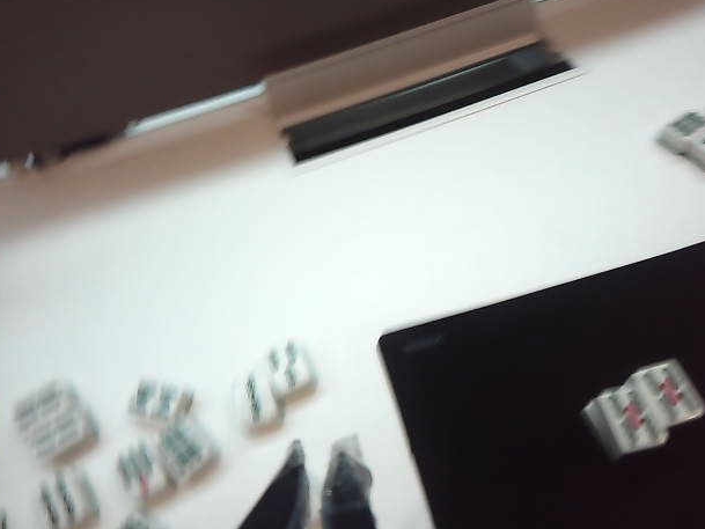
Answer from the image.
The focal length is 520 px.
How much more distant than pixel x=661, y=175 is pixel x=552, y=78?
4.1 in
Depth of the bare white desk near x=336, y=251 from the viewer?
21.9 in
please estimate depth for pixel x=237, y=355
19.8 in
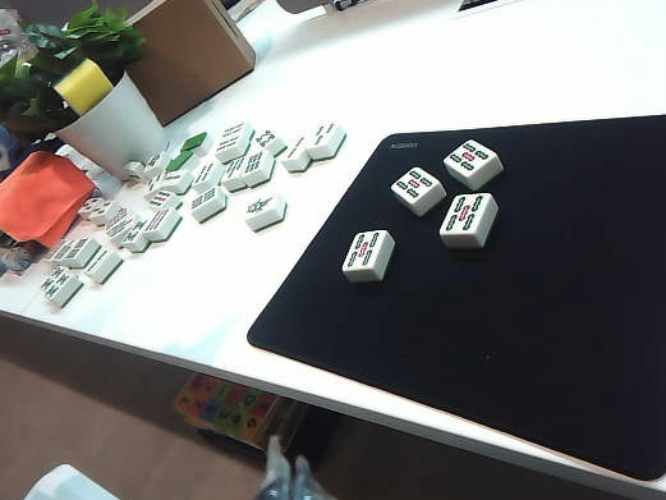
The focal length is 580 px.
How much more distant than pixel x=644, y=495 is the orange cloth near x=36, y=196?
27.0 in
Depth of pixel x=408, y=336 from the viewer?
17.6 in
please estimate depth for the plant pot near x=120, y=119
38.3 in
